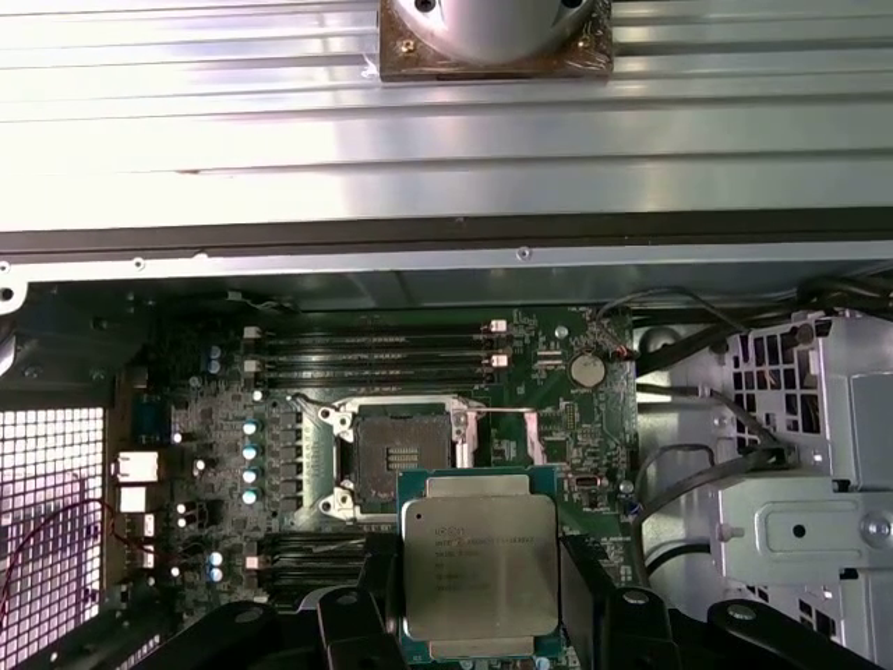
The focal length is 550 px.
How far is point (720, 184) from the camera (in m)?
0.359
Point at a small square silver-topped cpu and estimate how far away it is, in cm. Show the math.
Location: (482, 552)
Edge pixels: (478, 496), (482, 639)
Size in the image = √((482 - 478)² + (639 - 496)²) = 143 px
Physical size ≈ 3.8 cm
Distance = focal length × physical size / size in the image = 550 × 3.8 / 143 = 14.6 cm
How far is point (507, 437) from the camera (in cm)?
33.5
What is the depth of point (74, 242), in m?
0.196
